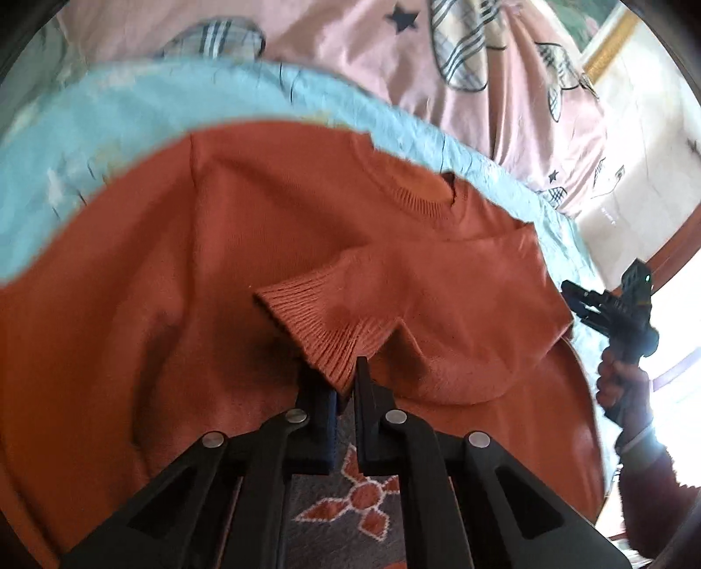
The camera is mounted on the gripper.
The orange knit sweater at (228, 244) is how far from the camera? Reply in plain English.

The z-distance from the camera to the orange knit sweater at (228, 244) is 13.7 centimetres.

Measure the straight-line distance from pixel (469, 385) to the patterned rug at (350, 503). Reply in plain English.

The straight-line distance between pixel (469, 385) and the patterned rug at (350, 503) is 10.7 centimetres.

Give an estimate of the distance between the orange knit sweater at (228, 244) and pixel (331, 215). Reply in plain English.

The distance from the orange knit sweater at (228, 244) to pixel (331, 215) is 7.3 centimetres.

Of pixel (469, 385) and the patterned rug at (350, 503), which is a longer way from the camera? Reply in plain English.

Of pixel (469, 385) and the patterned rug at (350, 503), the one farther from the camera is pixel (469, 385).

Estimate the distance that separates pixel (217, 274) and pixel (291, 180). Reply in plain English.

The actual distance between pixel (217, 274) and pixel (291, 180) is close to 8.4 centimetres.

